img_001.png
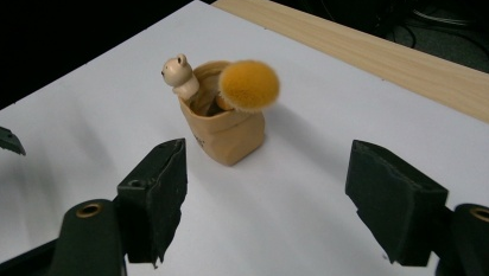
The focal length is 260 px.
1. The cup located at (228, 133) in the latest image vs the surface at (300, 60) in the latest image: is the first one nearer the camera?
yep
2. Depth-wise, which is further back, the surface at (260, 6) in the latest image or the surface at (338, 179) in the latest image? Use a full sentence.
As for the surface at (260, 6) in the latest image and the surface at (338, 179) in the latest image, the farther away is the surface at (260, 6) in the latest image.
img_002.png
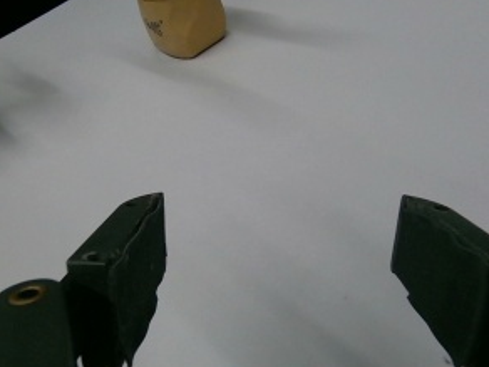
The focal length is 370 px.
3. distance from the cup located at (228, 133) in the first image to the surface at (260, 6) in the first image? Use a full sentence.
From the cup located at (228, 133) in the first image to the surface at (260, 6) in the first image it is 38.7 cm.
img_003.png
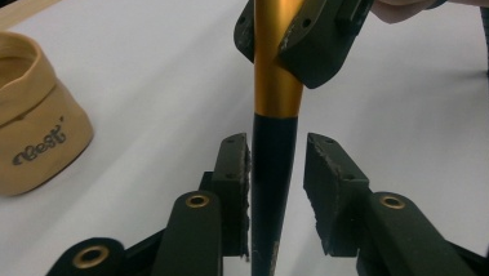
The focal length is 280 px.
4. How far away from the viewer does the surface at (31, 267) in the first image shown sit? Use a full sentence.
In camera coordinates, the surface at (31, 267) in the first image shown has a depth of 5.8 cm.
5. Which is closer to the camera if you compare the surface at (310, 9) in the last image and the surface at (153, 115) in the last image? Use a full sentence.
Between the surface at (310, 9) in the last image and the surface at (153, 115) in the last image, the one closer to the camera is the surface at (310, 9) in the last image.
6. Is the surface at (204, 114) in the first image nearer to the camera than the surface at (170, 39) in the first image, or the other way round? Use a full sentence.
Out of the surface at (170, 39) in the first image and the surface at (204, 114) in the first image, closest to the camera is the surface at (204, 114) in the first image.
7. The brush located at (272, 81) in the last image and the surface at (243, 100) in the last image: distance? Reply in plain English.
Straight-line distance, the brush located at (272, 81) in the last image to the surface at (243, 100) in the last image: 18.1 cm.
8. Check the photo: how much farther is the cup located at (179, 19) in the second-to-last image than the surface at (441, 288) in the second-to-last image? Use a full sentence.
The difference in camera distance, the cup located at (179, 19) in the second-to-last image minus the surface at (441, 288) in the second-to-last image, is 24.5 cm.
